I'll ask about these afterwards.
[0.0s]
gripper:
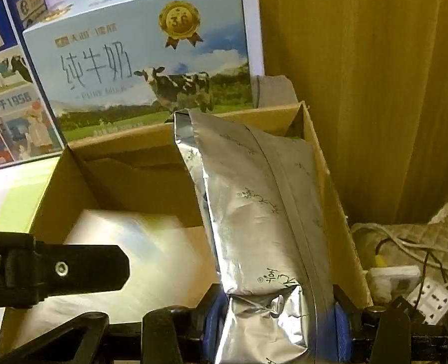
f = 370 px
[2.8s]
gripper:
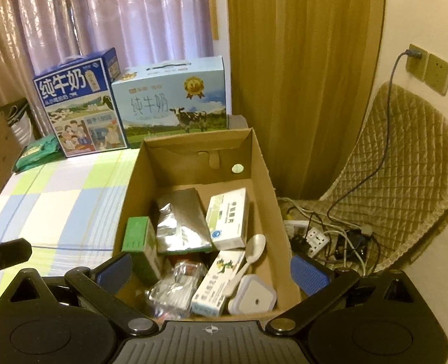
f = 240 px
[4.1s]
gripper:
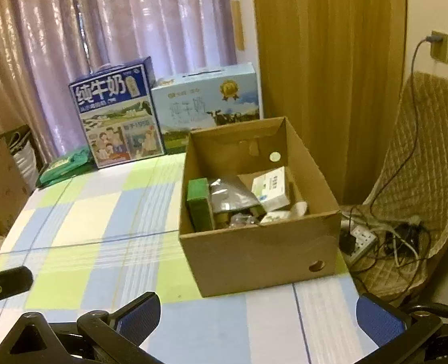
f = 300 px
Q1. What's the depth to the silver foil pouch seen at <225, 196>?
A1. That's 536 mm.

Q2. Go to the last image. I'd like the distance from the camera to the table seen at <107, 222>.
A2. Depth: 645 mm.

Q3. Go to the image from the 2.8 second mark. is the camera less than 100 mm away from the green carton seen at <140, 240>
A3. No

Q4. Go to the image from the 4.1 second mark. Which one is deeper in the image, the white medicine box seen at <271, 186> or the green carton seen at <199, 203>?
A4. The white medicine box.

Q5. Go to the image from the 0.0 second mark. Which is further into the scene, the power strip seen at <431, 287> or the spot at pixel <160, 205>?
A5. the power strip seen at <431, 287>

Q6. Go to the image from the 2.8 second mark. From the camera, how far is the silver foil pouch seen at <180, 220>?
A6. Around 382 mm.

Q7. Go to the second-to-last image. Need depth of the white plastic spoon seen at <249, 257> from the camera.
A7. It's roughly 389 mm from the lens.

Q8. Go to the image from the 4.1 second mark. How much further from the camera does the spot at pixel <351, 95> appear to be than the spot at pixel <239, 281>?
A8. 498 mm, approximately.

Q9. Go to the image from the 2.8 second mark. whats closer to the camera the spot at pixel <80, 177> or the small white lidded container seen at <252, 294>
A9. I'd say the small white lidded container seen at <252, 294>.

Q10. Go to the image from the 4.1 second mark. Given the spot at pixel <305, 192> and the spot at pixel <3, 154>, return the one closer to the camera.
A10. Closer: the spot at pixel <305, 192>

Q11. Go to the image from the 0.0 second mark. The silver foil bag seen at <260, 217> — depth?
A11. Depth: 112 mm.

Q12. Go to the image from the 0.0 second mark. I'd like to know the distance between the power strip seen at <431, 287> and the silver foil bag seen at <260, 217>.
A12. ~610 mm

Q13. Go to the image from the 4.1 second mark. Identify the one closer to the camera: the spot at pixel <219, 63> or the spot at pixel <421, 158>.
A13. the spot at pixel <421, 158>

